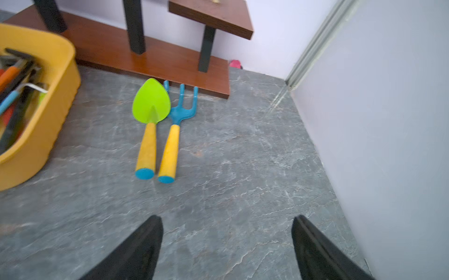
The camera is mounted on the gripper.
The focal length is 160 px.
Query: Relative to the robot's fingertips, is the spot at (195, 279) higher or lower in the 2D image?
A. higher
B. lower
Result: B
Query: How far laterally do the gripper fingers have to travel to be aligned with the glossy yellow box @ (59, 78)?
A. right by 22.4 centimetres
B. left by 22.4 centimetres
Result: B
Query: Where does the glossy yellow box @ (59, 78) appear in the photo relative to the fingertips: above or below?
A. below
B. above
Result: B
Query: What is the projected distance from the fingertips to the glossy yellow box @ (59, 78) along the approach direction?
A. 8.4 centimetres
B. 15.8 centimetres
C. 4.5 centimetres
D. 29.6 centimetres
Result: B
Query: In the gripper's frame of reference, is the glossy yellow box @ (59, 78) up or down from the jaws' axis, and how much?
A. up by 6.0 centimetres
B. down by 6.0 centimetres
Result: A
